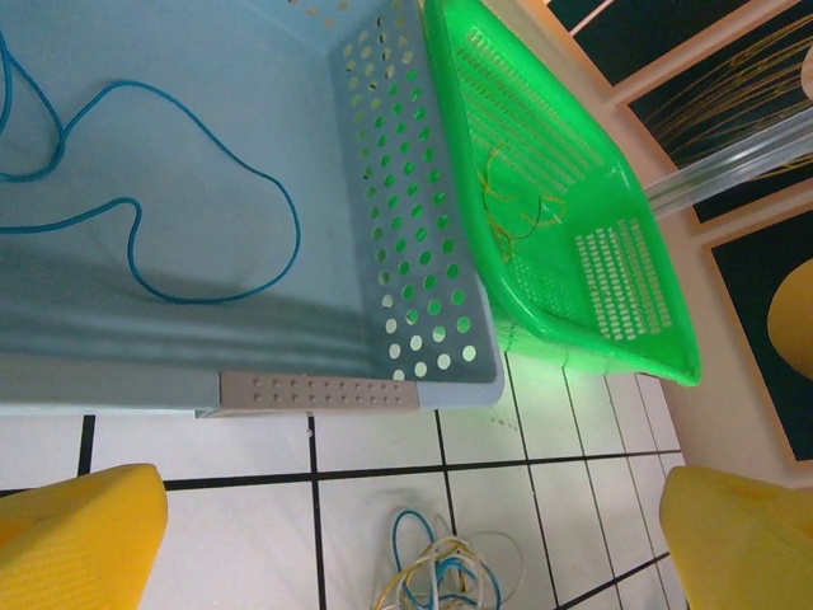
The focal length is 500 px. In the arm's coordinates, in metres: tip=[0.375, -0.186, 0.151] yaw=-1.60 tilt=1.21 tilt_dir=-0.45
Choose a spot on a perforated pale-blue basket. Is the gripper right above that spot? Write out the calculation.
Perforated pale-blue basket: pixel (419, 292)
Where the gripper would land: (121, 549)
Offset right in the image ≈ 0.099 m
Offset up in the image ≈ 0.133 m
Image right, in the arm's axes = (cos(yaw), sin(yaw)) = (cos(-1.60), sin(-1.60)) = (-0.029, -1.000)
Image up, in the arm's axes = (-sin(yaw), cos(yaw)) = (1.000, -0.029)
Move = offset right · image right + offset up · image up = 0.099 · (-0.029, -1.000) + 0.133 · (1.000, -0.029) = (0.130, -0.103) m
New position = tip + move = (0.375, -0.186) + (0.130, -0.103) = (0.505, -0.289) m
Distance to move = √(0.130² + (-0.103)²) = 0.166 m
Lined up (within 0.02 m)? 0.166 ≥ 0.02, so no
